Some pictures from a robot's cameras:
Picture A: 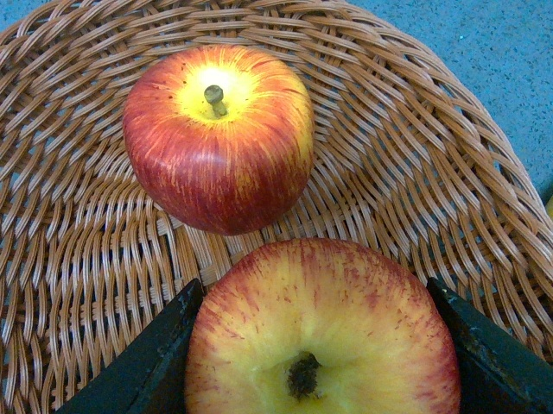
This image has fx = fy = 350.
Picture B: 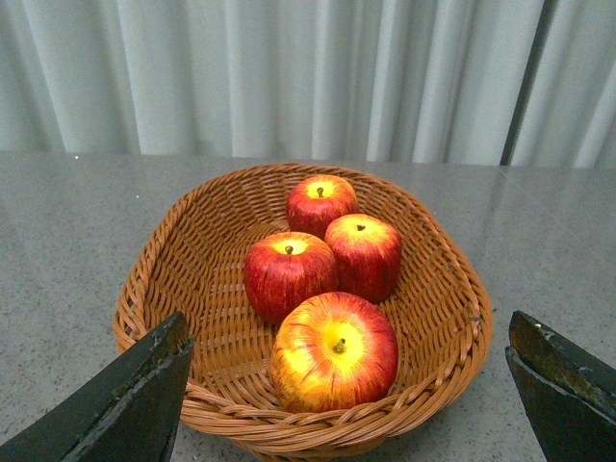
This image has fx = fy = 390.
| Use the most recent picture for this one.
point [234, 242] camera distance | 40 centimetres. |
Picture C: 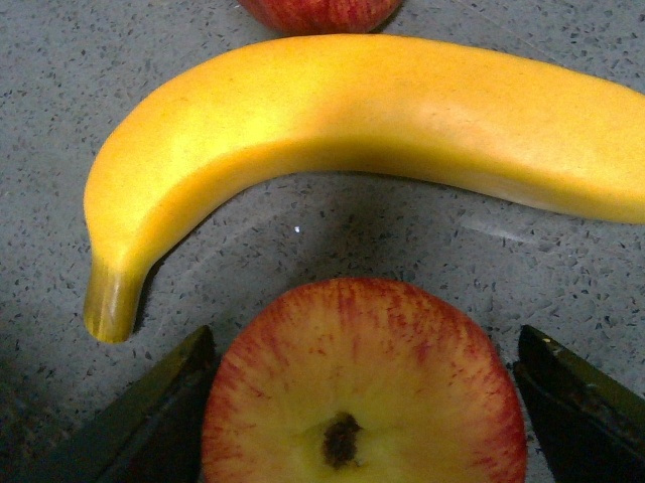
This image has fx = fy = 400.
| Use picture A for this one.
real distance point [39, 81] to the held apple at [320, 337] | 16 centimetres. |
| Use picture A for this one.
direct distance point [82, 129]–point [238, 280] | 15 centimetres. |
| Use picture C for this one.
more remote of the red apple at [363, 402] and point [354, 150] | Point [354, 150]. |
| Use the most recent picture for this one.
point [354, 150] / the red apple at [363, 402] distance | 7 centimetres. |
